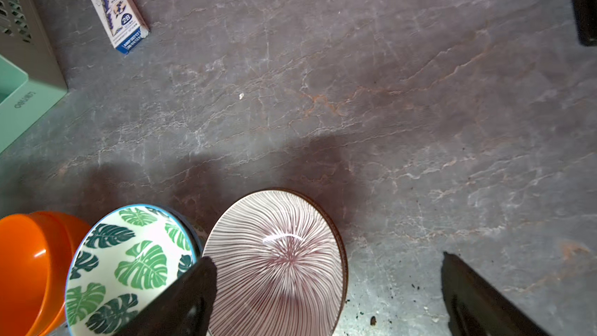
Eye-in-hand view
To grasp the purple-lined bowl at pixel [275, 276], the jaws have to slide left.
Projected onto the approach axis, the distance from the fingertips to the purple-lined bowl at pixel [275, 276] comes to 0.06 metres.
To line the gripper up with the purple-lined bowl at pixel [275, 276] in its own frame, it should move 0.04 metres to the left and 0.10 metres down.
